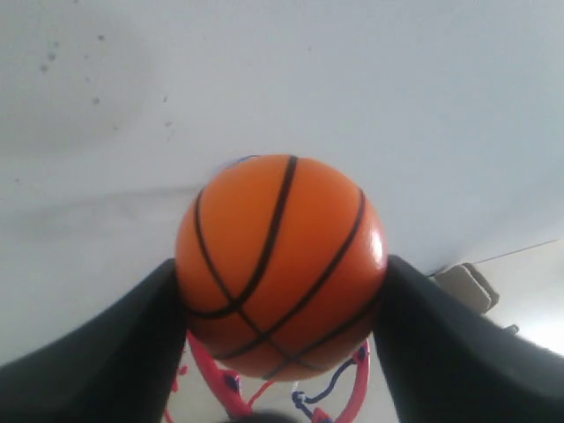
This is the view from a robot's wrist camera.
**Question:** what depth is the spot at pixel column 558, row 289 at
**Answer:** about 106.3 centimetres

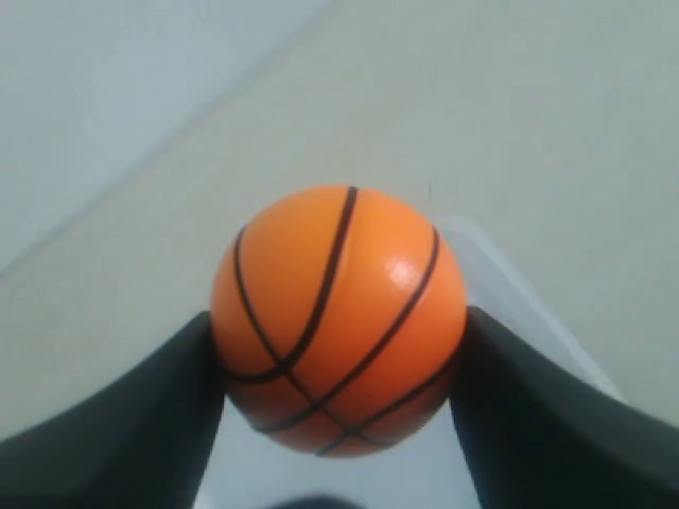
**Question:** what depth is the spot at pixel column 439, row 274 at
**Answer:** about 9.9 centimetres

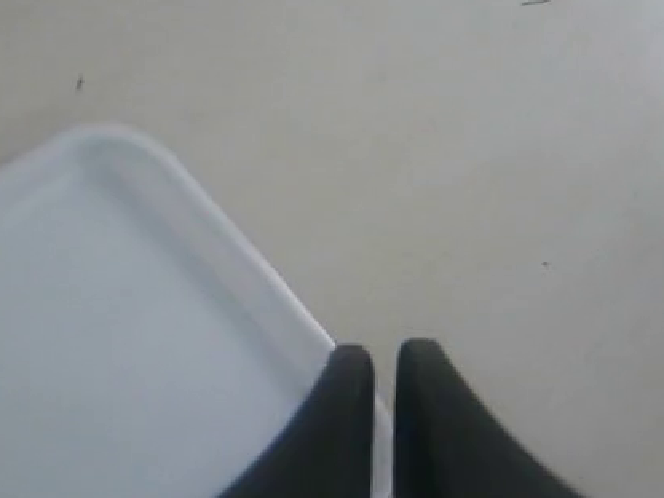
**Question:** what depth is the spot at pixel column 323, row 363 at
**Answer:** about 32.5 centimetres

